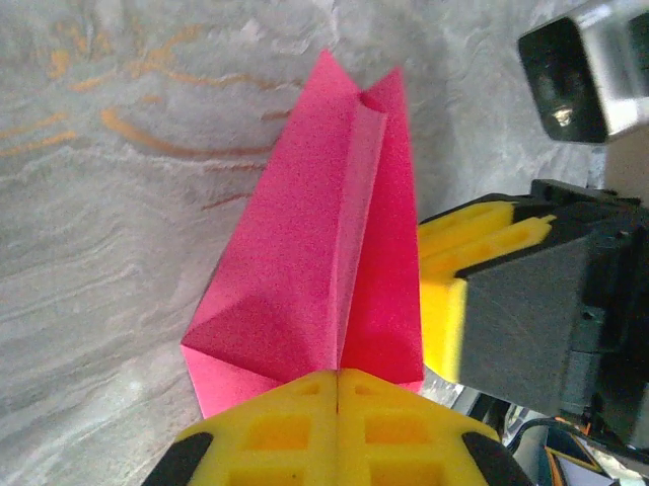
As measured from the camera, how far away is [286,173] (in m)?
0.11

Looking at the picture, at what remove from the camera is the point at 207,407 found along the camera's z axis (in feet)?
0.35

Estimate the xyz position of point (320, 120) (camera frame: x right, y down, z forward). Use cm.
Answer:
(-0.3, -3.6, 11.6)

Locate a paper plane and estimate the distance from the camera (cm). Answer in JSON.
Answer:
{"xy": [304, 253], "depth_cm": 10.8}

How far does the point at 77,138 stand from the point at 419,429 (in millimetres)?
83

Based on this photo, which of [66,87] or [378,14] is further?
[378,14]

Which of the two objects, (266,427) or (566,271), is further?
(566,271)

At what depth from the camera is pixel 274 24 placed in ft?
0.34

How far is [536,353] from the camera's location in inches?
4.70

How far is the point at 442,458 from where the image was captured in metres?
0.06

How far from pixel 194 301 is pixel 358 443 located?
0.06m

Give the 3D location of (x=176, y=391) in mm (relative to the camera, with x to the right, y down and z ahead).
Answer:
(-40, 39, 104)

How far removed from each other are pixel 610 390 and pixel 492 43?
0.552ft

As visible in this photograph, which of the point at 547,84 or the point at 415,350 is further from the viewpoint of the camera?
the point at 547,84

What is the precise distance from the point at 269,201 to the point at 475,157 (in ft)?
0.48

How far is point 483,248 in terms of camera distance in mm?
127

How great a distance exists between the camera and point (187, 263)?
98 mm

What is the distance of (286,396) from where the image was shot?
76 millimetres
